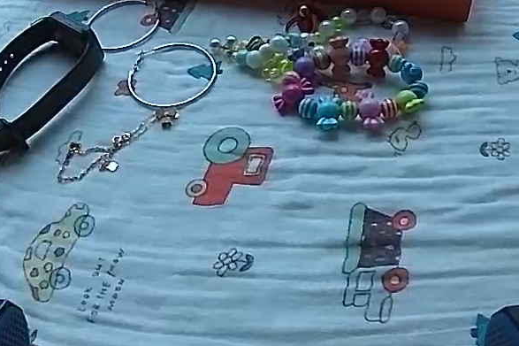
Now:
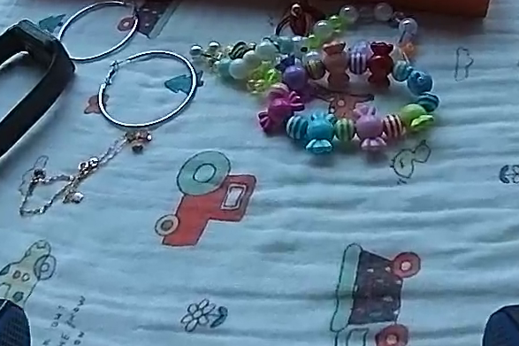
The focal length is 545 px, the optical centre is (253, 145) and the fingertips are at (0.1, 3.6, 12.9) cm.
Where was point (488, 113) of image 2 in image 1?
[469, 100]
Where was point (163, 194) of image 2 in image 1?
[191, 162]
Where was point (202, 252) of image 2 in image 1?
[228, 210]
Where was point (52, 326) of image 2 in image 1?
[93, 276]
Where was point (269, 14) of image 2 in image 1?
[277, 15]
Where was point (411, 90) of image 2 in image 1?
[404, 80]
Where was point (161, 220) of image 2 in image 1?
[190, 184]
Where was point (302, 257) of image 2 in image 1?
[315, 214]
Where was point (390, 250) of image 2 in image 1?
[390, 209]
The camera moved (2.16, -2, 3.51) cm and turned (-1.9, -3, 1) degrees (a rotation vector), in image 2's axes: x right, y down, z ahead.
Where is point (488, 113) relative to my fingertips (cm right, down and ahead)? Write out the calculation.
Same point in image 1: (469, 100)
Lens distortion: significant, but it mostly cancels in the depth
Without the rotation = (469, 100) rotated by (1.9, 3, -1) degrees = (503, 76)
Parallax in y = 76 - 113 = -37 px
Pixels from centre = 76 - 145 = -69 px
Depth = (focal length * move down - pixels from centre * move ahead) / parallax = (545 * (-2) - (-69) * 3.51) / (-37) = (-1090 - (-242.19)) / (-37) = -847.81 / (-37) = 22.9 cm
Right of the camera: about 10.6 cm
Down from the camera: about -1.4 cm
From the fingertips = (right, down, depth) - fingertips = (10.6, -1.4, 22.9) - (0.1, 3.6, 12.9) = (10.5, -5.0, 10.0) cm
Between the fingers? no
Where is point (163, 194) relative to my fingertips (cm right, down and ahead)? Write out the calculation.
Same point in image 1: (191, 162)
Lens distortion: small
Without the rotation = (191, 162) rotated by (1.9, 3, -1) degrees = (220, 145)
Parallax in x = 220 - 163 = 57 px
Pixels from centre = 220 - 253 = -33 px
Depth = (focal length * move right - pixels from centre * move ahead) / parallax = (545 * 2.16 - (-33) * 3.51) / 57 = (1177.2 - (-115.83)) / 57 = 1293.03 / 57 = 22.7 cm
Right of the camera = (x - centre x) * depth / focal length = (163 - 253) * 22.7 / 545 = -3.7 cm
Down from the camera = (y - centre y) * depth / focal length = (194 - 145) * 22.7 / 545 = 2.0 cm
From the fingertips = (right, down, depth) - fingertips = (-3.7, 2.0, 22.7) - (0.1, 3.6, 12.9) = (-3.8, -1.6, 9.8) cm
Between the fingers? no
